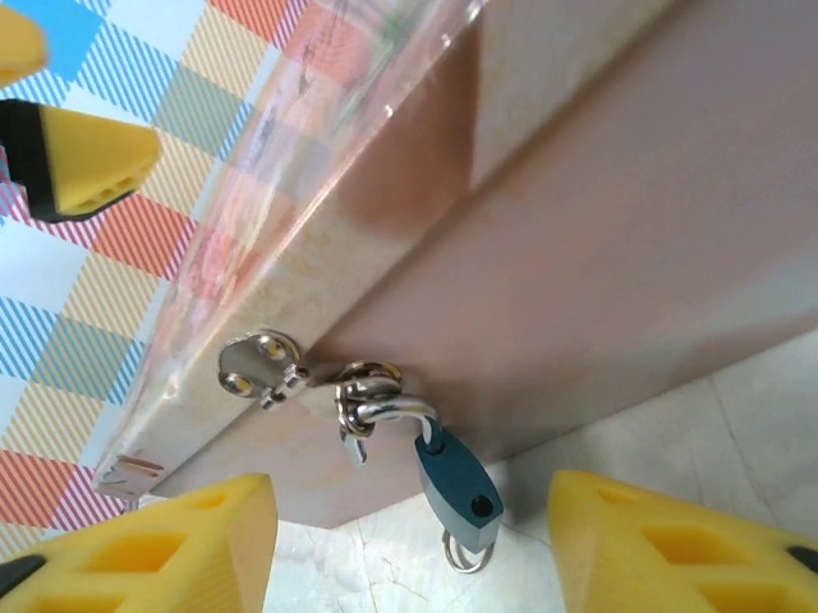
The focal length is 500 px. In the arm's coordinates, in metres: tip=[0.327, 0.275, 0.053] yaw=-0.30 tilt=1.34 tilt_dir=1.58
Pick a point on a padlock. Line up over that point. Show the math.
Padlock: at (456, 483)
Spot straight below the gripper: (503, 523)
Offset right in the image ≈ -0.007 m
Offset up in the image ≈ 0.010 m
Image right, in the arm's axes = (cos(yaw), sin(yaw)) = (cos(-0.30), sin(-0.30)) = (0.955, -0.296)
Image up, in the arm's axes = (-sin(yaw), cos(yaw)) = (0.296, 0.955)
Move = offset right × image right + offset up × image up = -0.007 × (0.955, -0.296) + 0.010 × (0.296, 0.955) = (-0.004, 0.012) m
New position = tip + move = (0.327, 0.275) + (-0.004, 0.012) = (0.323, 0.287) m
Distance to move = √((-0.004)² + 0.012²) = 0.013 m
Lined up before the move (within 0.02 m)? 0.013 < 0.02, so yes
